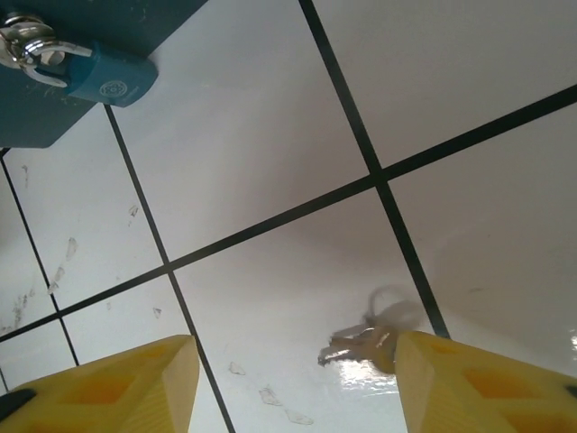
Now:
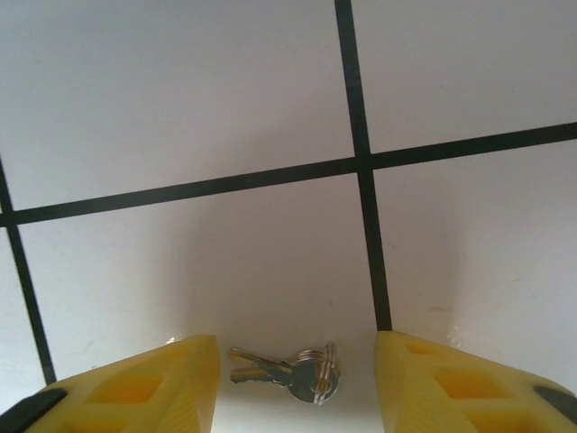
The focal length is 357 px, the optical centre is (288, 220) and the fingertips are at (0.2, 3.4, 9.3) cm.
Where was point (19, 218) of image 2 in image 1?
[172, 266]
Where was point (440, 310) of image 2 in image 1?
[479, 291]
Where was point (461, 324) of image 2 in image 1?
[501, 303]
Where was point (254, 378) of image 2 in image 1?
[336, 359]
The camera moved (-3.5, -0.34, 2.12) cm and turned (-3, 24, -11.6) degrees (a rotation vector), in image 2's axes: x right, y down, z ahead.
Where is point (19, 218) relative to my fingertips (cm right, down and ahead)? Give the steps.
Same point in image 1: (172, 266)
Lens distortion: small
Without the rotation = (172, 266) rotated by (3, -24, 11.6) degrees = (-39, 208)
Parallax in x = -39 − 19 = -58 px
Pixels from centre = -39 − 288 = -327 px
Depth = (focal length × move right − pixels from centre × move ahead) ÷ parallax = (357 × (-3.5) − (-327) × 2.12) ÷ (-58) = (-1249.5 − (-693.24)) ÷ (-58) = -556.26 ÷ (-58) = 9.6 cm
Right of the camera = (x − centre x) × depth ÷ focal length = (19 − 288) × 9.6 ÷ 357 = -7.2 cm
Down from the camera = (y − centre y) × depth ÷ focal length = (218 − 220) × 9.6 ÷ 357 = -0.1 cm
From the fingertips = (right, down, depth) − fingertips = (-7.2, -0.1, 9.6) − (0.2, 3.4, 9.3) = (-7.4, -3.5, 0.3) cm
Would closing now pinch that exact spot? no
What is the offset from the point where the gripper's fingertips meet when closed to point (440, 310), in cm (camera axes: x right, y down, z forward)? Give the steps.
Same point in image 1: (479, 291)
Lens distortion: small
Without the rotation = (479, 291) rotated by (3, -24, 11.6) degrees = (300, 283)
Parallax in x = 300 − 440 = -140 px
Pixels from centre = 300 − 288 = 12 px
Depth = (focal length × move right − pixels from centre × move ahead) ÷ parallax = (357 × (-3.5) − 12 × 2.12) ÷ (-140) = (-1249.5 − 25.44) ÷ (-140) = -1274.94 ÷ (-140) = 9.1 cm
Right of the camera = (x − centre x) × depth ÷ focal length = (440 − 288) × 9.1 ÷ 357 = 3.9 cm
Down from the camera = (y − centre y) × depth ÷ focal length = (310 − 220) × 9.1 ÷ 357 = 2.3 cm
From the fingertips = (right, down, depth) − fingertips = (3.9, 2.3, 9.1) − (0.2, 3.4, 9.3) = (3.7, -1.1, -0.2) cm
Would closing now pinch that exact spot? maybe
